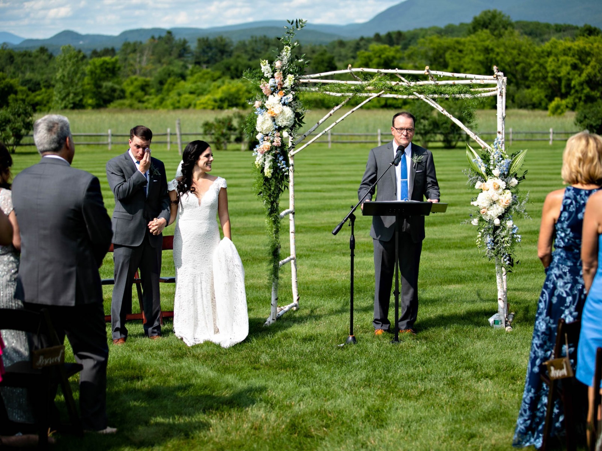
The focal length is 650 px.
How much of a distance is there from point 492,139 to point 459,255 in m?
32.6

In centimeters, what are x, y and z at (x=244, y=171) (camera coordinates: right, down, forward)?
(-229, -217, 2625)

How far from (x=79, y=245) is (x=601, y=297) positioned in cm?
352

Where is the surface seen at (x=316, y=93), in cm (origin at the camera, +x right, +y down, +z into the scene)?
(19, -166, 809)

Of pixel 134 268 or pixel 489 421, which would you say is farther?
pixel 134 268

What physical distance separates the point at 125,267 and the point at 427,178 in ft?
11.9

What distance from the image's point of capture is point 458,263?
38.6ft

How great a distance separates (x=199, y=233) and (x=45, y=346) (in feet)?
9.45

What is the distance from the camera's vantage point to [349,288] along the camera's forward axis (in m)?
10.0

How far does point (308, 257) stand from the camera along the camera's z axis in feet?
40.7

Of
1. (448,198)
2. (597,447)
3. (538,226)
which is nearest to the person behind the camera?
(597,447)

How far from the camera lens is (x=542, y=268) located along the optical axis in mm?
11064

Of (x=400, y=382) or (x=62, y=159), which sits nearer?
(x=62, y=159)

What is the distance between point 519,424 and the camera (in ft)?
15.4

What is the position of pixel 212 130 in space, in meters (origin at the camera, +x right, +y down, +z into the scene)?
(-5.52, -5.92, 40.41)

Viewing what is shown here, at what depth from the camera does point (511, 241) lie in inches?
298

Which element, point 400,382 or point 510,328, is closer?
point 400,382

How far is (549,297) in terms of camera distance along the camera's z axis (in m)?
4.54

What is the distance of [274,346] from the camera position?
7277 millimetres

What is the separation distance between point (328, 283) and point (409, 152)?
3.43 m

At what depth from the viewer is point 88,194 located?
460 centimetres

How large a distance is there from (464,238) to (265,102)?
7.77 metres

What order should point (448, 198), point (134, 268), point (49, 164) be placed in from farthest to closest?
point (448, 198), point (134, 268), point (49, 164)
